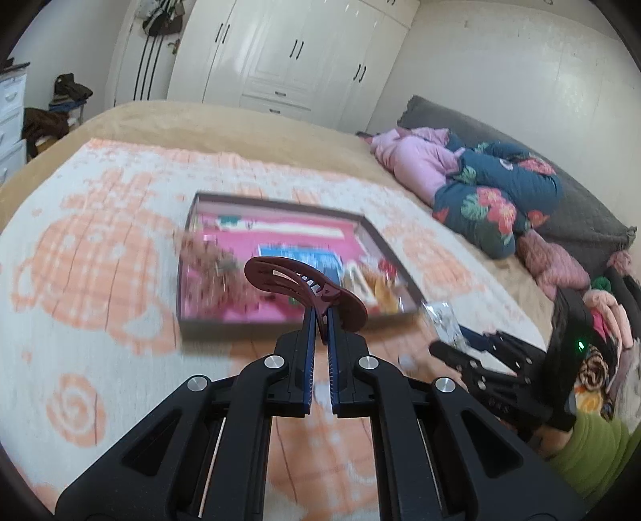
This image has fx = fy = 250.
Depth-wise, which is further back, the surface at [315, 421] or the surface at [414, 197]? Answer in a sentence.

The surface at [414, 197] is further.

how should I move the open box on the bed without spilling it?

keep it level, hold opposite sides

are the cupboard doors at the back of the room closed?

yes, they look closed

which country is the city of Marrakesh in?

Marrakesh is in Morocco.

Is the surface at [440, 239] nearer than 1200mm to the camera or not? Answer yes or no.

yes

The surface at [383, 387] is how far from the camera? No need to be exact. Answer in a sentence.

Its depth is about 64mm.

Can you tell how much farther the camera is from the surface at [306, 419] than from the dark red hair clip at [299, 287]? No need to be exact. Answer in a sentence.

The surface at [306, 419] sits 31mm further back.

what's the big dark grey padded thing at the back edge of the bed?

a pillow or cushion

